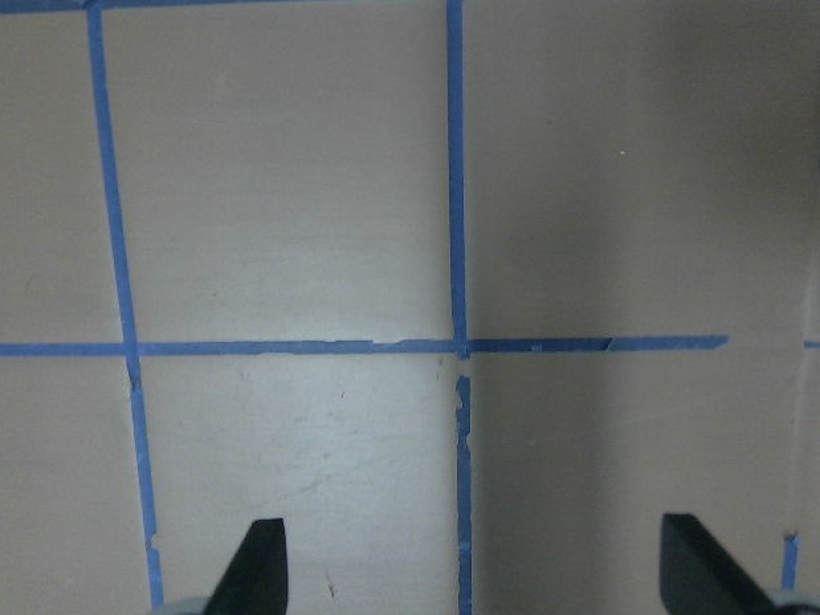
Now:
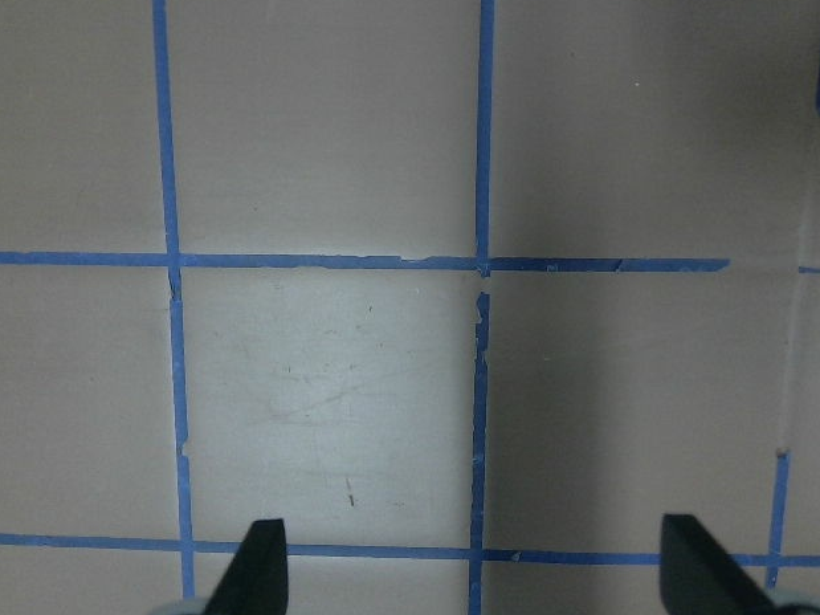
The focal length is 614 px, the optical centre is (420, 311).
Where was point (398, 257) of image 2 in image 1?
[369, 341]
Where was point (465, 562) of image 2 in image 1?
out of view
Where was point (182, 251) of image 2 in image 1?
[139, 339]
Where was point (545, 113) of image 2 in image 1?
[523, 185]
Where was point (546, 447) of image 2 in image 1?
[535, 534]
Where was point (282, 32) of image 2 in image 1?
[235, 105]
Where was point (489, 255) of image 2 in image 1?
[468, 336]
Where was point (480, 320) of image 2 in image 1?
[460, 404]
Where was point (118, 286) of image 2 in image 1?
[75, 377]
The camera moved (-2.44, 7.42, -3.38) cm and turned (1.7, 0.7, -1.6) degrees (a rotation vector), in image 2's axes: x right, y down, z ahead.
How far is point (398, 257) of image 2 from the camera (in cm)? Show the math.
In image 1: (369, 341)
Lens distortion: small
Without the rotation = (369, 341) rotated by (-1.7, -0.7, 1.6) degrees = (360, 358)
Disparity in y = 358 - 257 = 101 px
Pixels from centre = 358 - 311 = 47 px
Depth = (focal length × move down - pixels from centre × move ahead) / disparity = (614 × 7.42 - 47 × (-3.38)) / 101 = (4555.88 - (-158.86)) / 101 = 4714.74 / 101 = 46.7 cm
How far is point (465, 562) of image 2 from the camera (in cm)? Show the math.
In image 1: out of view, so can't triangulate
Depth ≈ 50.8 cm
